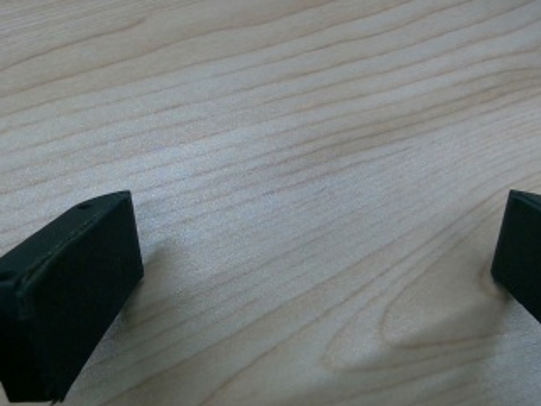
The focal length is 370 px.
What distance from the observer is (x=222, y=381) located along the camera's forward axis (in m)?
0.096

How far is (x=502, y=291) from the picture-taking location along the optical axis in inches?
4.01

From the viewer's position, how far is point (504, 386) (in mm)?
92

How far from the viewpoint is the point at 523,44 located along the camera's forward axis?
0.139 meters

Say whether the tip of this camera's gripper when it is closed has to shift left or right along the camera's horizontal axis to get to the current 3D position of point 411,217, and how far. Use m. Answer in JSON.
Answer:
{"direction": "right", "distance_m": 0.029}

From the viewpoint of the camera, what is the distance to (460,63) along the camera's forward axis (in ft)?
0.451

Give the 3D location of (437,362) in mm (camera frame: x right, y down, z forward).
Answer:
(44, 43, 95)

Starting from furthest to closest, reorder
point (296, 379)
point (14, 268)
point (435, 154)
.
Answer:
point (435, 154)
point (296, 379)
point (14, 268)

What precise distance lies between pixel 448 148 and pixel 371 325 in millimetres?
67

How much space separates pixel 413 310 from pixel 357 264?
2.0 centimetres

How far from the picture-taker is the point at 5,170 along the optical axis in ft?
0.409

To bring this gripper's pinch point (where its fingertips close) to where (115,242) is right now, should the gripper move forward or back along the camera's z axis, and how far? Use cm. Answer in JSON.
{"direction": "back", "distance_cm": 3.2}

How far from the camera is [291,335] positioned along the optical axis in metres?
0.100

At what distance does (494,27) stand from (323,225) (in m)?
0.112

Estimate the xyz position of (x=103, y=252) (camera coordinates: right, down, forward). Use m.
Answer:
(-0.034, 0.010, 0.077)

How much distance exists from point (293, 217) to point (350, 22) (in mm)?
87

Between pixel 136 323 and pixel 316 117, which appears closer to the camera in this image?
pixel 136 323

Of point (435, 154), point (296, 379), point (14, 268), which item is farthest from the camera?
point (435, 154)

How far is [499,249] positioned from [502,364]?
33 mm

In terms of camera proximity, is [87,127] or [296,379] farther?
[87,127]

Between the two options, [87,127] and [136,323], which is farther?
[87,127]

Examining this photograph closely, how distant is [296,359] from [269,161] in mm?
61

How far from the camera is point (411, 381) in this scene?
0.094m

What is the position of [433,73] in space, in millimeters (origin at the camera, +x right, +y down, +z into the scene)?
(62, -49, 136)

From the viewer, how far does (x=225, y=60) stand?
142 mm

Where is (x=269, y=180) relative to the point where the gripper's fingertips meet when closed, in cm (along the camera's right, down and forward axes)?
(-1.5, -1.5, 0.7)

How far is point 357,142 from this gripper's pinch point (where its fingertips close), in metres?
0.034
